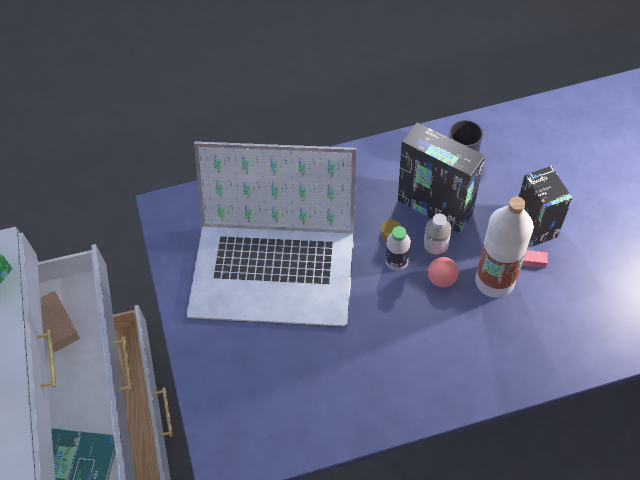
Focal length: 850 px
In the real scene, pixel [256, 175] and pixel [287, 184] are separated by 0.07 m, point to point.
Measured from the camera, the bottle @ [397, 249] is 1.85 m away.
Relative to the camera, the laptop @ [274, 234] sits at a depth of 1.97 m.
The estimated distance from pixel [439, 146] to pixel [323, 199] is 0.29 m.
Judging by eye, pixel [439, 146] is 1.82 m from the camera.
Straight-line distance, the laptop @ [274, 234] to the ball @ [443, 272]: 0.40 m.
In this image, the depth of the ball @ [443, 272] is roughly 1.85 m.
The distance between the lens and pixel [14, 268] is 2.14 m.
